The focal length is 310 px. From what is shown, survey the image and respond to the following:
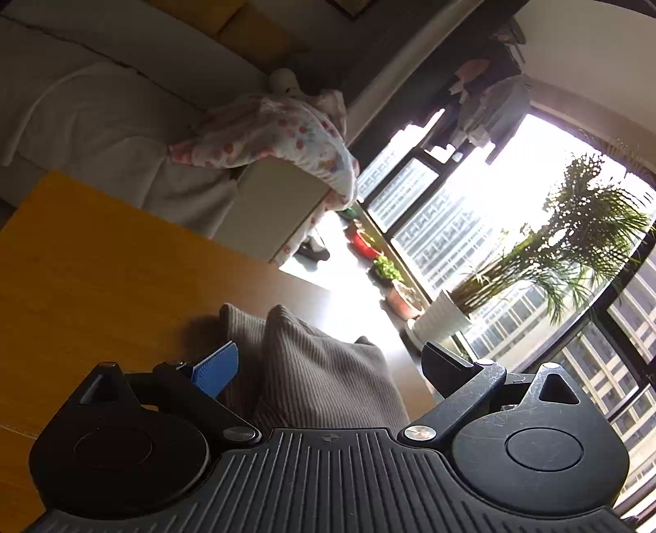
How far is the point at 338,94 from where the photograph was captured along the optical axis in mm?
838

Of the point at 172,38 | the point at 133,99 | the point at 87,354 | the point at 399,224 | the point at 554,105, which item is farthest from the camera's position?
the point at 399,224

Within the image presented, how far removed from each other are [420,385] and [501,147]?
2242mm

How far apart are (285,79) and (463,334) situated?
209.8 cm

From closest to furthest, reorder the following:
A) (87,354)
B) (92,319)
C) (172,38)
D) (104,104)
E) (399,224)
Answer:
(87,354) → (92,319) → (104,104) → (172,38) → (399,224)

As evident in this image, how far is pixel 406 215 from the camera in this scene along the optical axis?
3130 mm

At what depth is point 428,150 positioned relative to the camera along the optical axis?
3.067 meters

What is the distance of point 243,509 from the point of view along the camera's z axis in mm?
39

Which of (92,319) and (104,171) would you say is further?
(104,171)

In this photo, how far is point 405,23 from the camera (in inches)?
37.16

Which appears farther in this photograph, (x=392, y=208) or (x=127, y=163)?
(x=392, y=208)

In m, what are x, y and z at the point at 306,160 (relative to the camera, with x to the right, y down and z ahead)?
(-0.056, -0.272, 0.710)

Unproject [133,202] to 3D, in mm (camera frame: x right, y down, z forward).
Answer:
(-489, -176, 643)

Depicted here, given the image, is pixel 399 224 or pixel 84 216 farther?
pixel 399 224

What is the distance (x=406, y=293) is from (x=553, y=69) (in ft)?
8.342

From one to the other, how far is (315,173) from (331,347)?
0.567 m

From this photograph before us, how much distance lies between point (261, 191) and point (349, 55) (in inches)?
39.52

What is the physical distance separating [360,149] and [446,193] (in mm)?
1860

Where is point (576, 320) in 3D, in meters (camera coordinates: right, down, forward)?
(1.654, 0.322, 1.546)

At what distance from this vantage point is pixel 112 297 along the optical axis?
7.85 inches

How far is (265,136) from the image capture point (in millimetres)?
650

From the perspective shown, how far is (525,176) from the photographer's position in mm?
2091

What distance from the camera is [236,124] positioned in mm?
667
